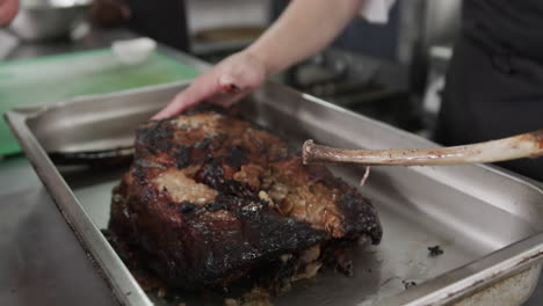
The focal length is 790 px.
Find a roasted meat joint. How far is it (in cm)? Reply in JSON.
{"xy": [234, 205], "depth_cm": 78.4}
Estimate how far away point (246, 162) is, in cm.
86.0
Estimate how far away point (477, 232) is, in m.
0.823
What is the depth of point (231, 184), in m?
0.824
